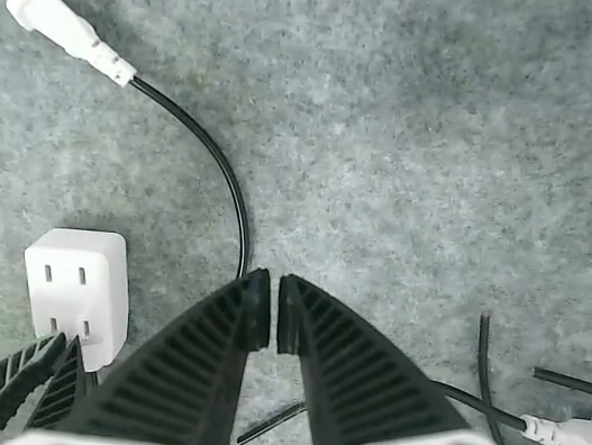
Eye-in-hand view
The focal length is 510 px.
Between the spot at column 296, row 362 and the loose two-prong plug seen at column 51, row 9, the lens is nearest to the loose two-prong plug seen at column 51, row 9.
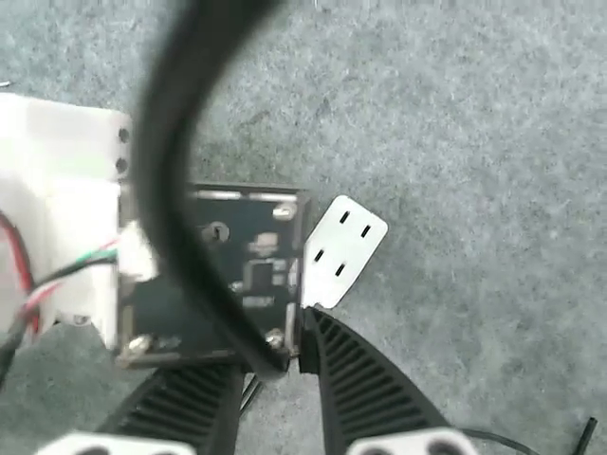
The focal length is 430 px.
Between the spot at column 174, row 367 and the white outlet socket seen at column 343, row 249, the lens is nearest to the spot at column 174, row 367.
